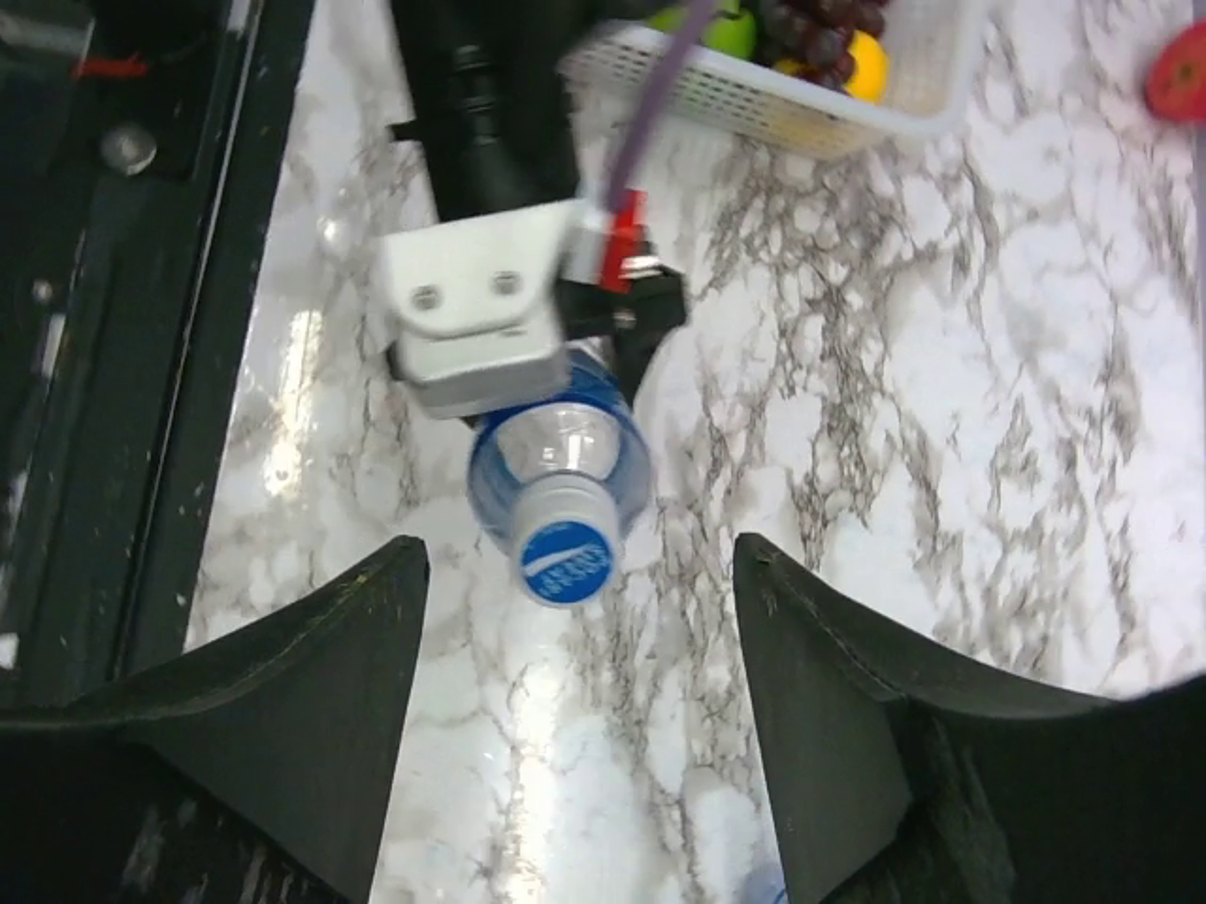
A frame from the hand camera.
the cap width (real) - 2.8 cm
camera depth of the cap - 18.8 cm
